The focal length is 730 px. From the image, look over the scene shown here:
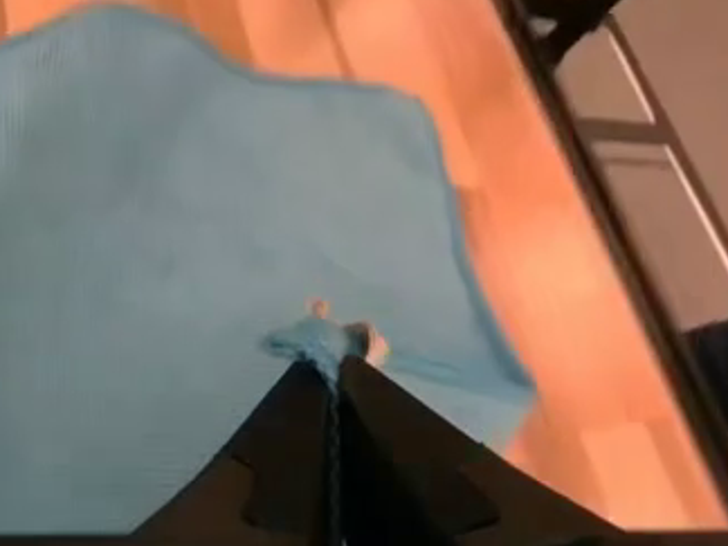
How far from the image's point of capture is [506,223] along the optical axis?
0.978ft

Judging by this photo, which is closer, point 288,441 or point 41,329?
point 288,441

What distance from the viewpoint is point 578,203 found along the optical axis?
0.326 metres

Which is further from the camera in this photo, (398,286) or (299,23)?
(299,23)

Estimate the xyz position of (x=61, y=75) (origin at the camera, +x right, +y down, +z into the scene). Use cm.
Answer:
(-10.0, -6.6, 22.9)

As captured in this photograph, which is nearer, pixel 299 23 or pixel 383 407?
pixel 383 407

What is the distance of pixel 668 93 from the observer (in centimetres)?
211.9

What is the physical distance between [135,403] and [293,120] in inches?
4.95

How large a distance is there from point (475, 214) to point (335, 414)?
0.213 m

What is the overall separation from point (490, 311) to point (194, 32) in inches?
5.91

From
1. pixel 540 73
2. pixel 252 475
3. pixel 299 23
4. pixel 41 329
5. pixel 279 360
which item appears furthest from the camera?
pixel 540 73

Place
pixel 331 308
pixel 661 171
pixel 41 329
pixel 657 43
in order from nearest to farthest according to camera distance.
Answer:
pixel 41 329, pixel 331 308, pixel 661 171, pixel 657 43

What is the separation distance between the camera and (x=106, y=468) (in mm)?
180

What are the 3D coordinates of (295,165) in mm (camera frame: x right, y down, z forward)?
(-25, -38, 259)

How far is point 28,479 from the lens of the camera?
0.556ft

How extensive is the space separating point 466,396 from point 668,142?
6.378ft

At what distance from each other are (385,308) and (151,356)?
8.3 cm

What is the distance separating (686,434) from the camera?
0.290 meters

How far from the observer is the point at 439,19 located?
0.345 m

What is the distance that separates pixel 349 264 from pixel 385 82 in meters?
0.094

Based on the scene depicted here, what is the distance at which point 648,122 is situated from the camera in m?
2.004

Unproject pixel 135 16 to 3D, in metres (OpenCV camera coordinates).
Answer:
(-0.084, -0.094, 0.257)

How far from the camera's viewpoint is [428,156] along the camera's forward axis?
11.60 inches
